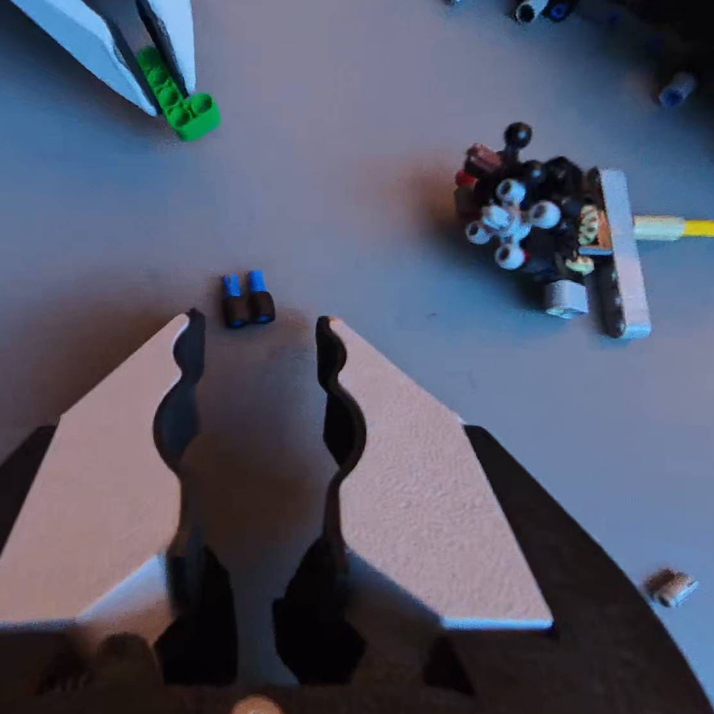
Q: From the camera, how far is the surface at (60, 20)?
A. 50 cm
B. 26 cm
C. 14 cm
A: C. 14 cm
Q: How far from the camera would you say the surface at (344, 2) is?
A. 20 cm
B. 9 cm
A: A. 20 cm
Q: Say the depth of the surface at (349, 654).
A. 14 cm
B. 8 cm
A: A. 14 cm
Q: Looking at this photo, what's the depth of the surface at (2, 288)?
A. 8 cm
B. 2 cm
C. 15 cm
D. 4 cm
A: C. 15 cm
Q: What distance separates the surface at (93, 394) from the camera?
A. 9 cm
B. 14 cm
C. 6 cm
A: A. 9 cm
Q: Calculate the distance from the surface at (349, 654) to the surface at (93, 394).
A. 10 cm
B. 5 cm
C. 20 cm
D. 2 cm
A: A. 10 cm
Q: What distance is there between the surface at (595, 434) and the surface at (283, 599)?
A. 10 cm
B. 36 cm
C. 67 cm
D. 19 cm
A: A. 10 cm
